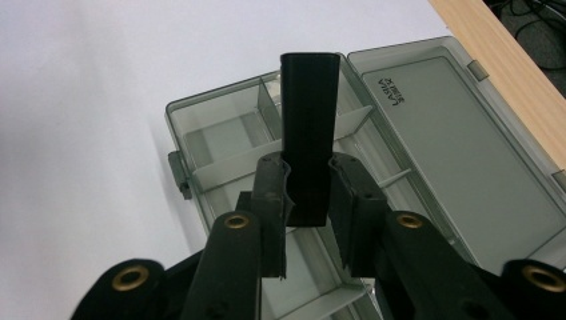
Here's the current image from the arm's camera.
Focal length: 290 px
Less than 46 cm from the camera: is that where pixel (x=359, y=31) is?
Yes.
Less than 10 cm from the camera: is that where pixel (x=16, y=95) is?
No.
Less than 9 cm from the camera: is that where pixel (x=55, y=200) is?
No.
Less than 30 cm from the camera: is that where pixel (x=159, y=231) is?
Yes.
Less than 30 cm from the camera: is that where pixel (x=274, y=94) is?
Yes.
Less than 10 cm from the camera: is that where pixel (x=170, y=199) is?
No.
